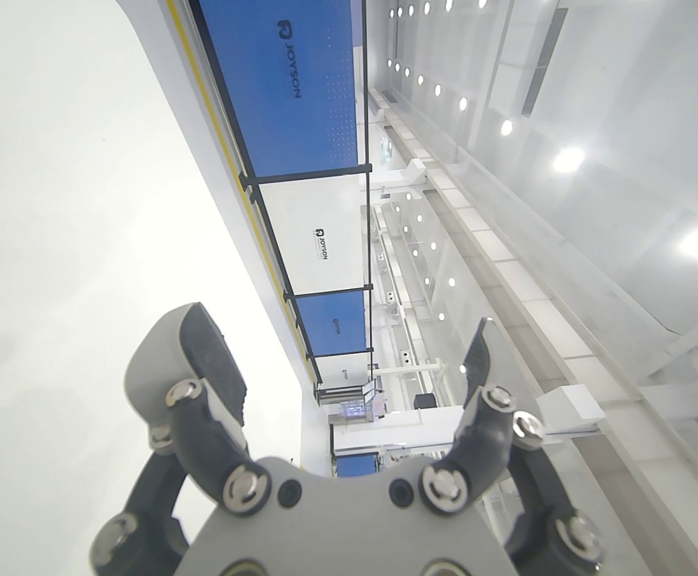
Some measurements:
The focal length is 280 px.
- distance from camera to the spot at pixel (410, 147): 19.7 feet
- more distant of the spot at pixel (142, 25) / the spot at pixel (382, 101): The spot at pixel (382, 101)
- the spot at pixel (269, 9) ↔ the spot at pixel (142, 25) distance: 2.6 feet
